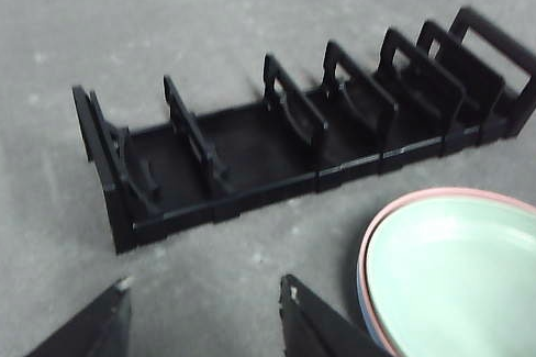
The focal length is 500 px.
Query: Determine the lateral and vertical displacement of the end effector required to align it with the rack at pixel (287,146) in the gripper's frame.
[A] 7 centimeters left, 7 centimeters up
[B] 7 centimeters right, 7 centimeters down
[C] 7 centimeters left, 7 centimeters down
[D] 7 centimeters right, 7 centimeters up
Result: [B]
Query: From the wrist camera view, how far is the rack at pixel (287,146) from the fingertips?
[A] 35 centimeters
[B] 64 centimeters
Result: [A]
